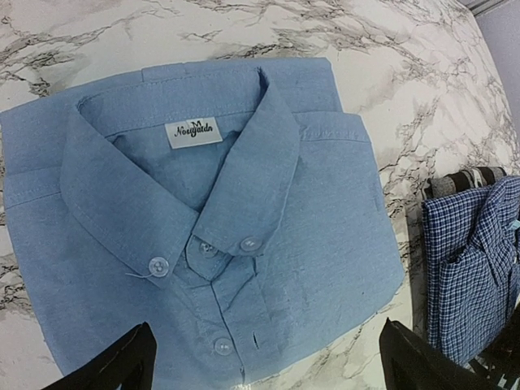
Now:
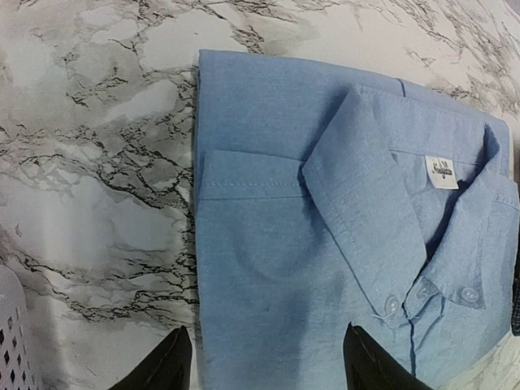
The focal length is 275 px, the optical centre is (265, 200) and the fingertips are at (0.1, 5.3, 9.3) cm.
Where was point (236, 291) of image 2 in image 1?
[44, 270]
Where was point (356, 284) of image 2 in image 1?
[104, 249]
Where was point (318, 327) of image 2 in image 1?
[98, 290]
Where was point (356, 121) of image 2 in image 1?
[68, 125]
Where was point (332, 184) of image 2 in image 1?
[64, 176]
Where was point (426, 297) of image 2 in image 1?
[222, 256]
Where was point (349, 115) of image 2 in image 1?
[68, 122]
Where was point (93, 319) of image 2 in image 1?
out of view
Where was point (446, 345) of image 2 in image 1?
[282, 305]
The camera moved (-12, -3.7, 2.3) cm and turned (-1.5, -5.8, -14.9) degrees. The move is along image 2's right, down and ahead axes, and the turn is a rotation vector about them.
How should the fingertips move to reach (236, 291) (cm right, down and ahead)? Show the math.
Match in image 1: (44, 270)
Lens distortion: too large to triangulate
Depth by eye ~ 12.0 cm
Right of the camera = (x - centre x) * depth / focal length = (236 - 265) * 12.0 / 275 = -1.3 cm
Down from the camera = (y - centre y) * depth / focal length = (291 - 200) * 12.0 / 275 = 4.0 cm
Offset = (right, down, depth) - fingertips = (-1.3, 4.0, 12.0) - (0.1, 5.3, 9.3) = (-1.4, -1.3, 2.7) cm
Would the fingertips close on that exact spot? no
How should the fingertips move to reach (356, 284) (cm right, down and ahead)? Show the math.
Match in image 1: (104, 249)
Lens distortion: too large to triangulate
Depth by eye ~ 12.4 cm
Right of the camera ~ 4.4 cm
Down from the camera ~ 4.1 cm
Offset = (right, down, depth) - fingertips = (4.4, 4.1, 12.4) - (0.1, 5.3, 9.3) = (4.3, -1.2, 3.1) cm
Would the fingertips close on that exact spot? no
